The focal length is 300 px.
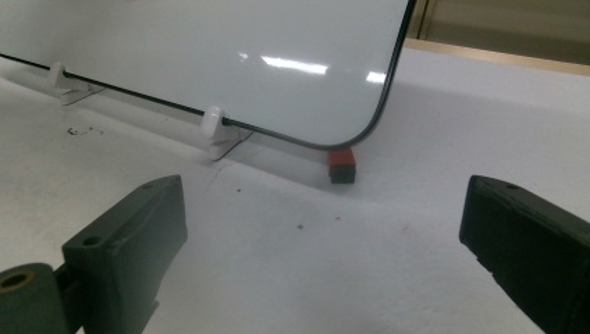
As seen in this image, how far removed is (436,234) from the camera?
161 mm

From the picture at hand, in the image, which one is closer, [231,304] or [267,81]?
[231,304]

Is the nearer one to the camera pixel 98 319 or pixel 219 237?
pixel 98 319

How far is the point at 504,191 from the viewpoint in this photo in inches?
3.12

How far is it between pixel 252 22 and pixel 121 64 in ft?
0.364

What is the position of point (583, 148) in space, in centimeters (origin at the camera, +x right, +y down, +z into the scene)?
(20.4, -1.3, 21.2)

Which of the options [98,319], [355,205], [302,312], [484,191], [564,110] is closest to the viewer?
[98,319]

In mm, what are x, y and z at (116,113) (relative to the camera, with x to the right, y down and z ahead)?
(-147, -44, 249)

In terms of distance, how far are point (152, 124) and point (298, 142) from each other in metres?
0.129

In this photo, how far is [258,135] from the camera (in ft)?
0.737

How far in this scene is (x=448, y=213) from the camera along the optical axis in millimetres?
171

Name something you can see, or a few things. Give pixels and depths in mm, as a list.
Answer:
- whiteboard [209, 56]: 197 mm

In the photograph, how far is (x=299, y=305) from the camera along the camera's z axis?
13.4cm

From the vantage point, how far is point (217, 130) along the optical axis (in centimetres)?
18.9

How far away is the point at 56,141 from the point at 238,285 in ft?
0.611

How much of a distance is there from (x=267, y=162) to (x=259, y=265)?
7.5cm

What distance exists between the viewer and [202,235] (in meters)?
0.160

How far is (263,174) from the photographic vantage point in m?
0.194
